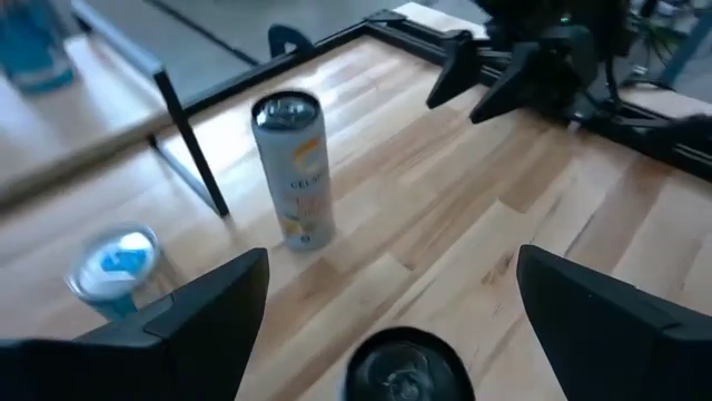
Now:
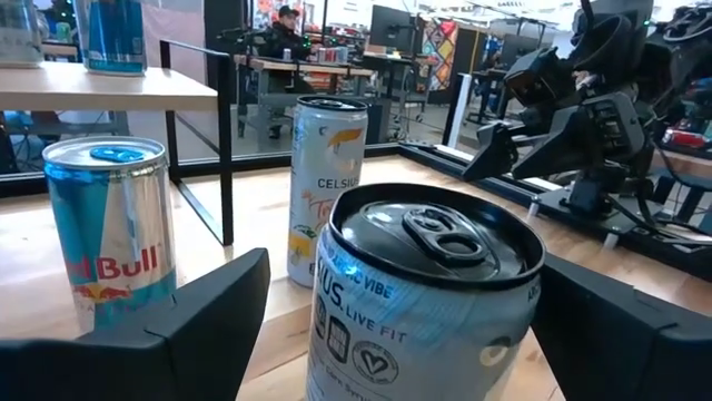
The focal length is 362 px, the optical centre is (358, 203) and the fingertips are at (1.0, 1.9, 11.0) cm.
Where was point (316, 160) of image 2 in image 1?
[283, 169]
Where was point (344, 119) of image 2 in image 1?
[299, 136]
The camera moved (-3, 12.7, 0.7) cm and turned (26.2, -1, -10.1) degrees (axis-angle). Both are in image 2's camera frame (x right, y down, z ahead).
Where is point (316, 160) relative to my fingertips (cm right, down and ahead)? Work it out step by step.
Same point in image 1: (283, 169)
Lens distortion: small
Corrected for the turn = (283, 169) rotated by (-26.2, 1, 10.1) degrees = (278, 326)
Parallax in y = 326 - 160 = 166 px
Pixels from centre = 326 - 203 = 123 px
Depth = (focal length * move down - pixels from centre * move ahead) / parallax = (362 * 12.7 - 123 * 0.7) / 166 = (4597.4 - 86.1) / 166 = 4511.3 / 166 = 27.2 cm
Right of the camera = (x - centre x) * depth / focal length = (316 - 358) * 27.2 / 362 = -3.2 cm
Down from the camera = (y - centre y) * depth / focal length = (160 - 203) * 27.2 / 362 = -3.2 cm
Offset = (right, down, depth) - fingertips = (-3.2, -3.2, 27.2) - (1.0, 1.9, 11.0) = (-4.2, -5.1, 16.2) cm
Between the fingers? no
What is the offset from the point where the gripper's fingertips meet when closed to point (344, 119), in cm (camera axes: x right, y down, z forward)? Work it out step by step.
Same point in image 1: (299, 136)
Lens distortion: small
Corrected for the turn = (299, 136) rotated by (-26.2, 1, 10.1) degrees = (303, 295)
Parallax in y = 295 - 119 = 176 px
Pixels from centre = 295 - 203 = 92 px
Depth = (focal length * move down - pixels from centre * move ahead) / parallax = (362 * 12.7 - 92 * 0.7) / 176 = (4597.4 - 64.4) / 176 = 4533 / 176 = 25.8 cm
Right of the camera = (x - centre x) * depth / focal length = (344 - 358) * 25.8 / 362 = -1.0 cm
Down from the camera = (y - centre y) * depth / focal length = (119 - 203) * 25.8 / 362 = -6.0 cm
Offset = (right, down, depth) - fingertips = (-1.0, -6.0, 25.8) - (1.0, 1.9, 11.0) = (-2.0, -7.9, 14.8) cm
Between the fingers? no
